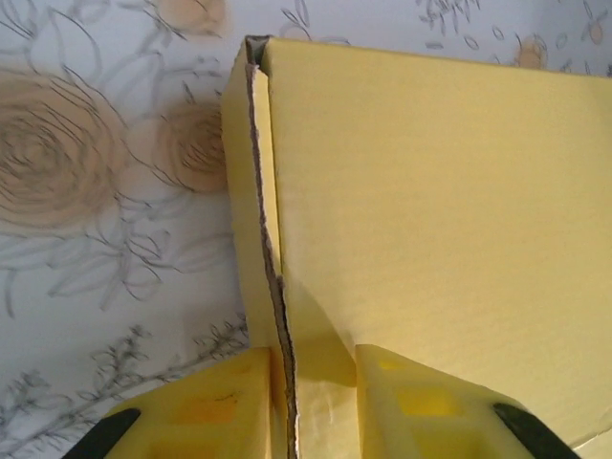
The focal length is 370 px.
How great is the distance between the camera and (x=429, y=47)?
0.449 feet

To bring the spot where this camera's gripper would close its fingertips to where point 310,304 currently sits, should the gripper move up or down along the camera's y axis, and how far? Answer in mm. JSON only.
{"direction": "up", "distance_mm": 17}

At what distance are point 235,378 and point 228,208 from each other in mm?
52

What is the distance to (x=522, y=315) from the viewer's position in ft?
0.391

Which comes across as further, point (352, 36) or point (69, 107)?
point (352, 36)

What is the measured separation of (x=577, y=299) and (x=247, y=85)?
5.29 inches

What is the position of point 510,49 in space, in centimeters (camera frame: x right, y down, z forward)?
(8.4, -7.5, 15.3)

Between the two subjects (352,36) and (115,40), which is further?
(352,36)

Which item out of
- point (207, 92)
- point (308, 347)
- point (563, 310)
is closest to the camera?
point (308, 347)

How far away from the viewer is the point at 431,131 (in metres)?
0.101

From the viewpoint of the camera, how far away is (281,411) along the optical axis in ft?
0.286

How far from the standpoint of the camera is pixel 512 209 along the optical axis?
0.379 feet

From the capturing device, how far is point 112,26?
0.097m

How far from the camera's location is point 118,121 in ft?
0.323

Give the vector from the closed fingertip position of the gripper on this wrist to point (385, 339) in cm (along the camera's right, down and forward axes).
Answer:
(1.8, -0.6, 0.3)

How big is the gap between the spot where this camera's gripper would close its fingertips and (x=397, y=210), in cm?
4.5

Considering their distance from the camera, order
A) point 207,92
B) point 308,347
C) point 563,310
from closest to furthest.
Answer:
point 308,347, point 207,92, point 563,310

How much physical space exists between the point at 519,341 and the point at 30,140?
0.497 ft

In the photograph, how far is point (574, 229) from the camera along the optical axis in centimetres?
13.0

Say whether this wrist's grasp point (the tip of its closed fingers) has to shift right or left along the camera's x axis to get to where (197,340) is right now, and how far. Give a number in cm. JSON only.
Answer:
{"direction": "left", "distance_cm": 3.5}

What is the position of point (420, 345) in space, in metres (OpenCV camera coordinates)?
(0.030, 0.032, 0.102)

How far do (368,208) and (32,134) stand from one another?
8.5 centimetres

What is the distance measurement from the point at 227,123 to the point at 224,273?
43 millimetres

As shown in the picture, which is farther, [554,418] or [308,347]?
[554,418]

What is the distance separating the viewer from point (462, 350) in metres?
0.108

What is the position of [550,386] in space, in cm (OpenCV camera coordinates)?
(8.4, 5.5, 12.8)

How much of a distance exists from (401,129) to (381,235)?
0.093 feet
